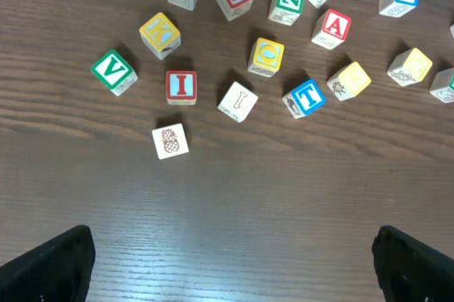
If you tore the picture into two strips with a vertical tear separating the cube near (349, 80) from the block near (159, 32), which strip would the block near (159, 32) be on, the left or right strip?
Answer:
left
If a pointer moved straight across the picture from right to left, would it pass the cube near (349, 80) before the block near (159, 32)?
Answer:
yes
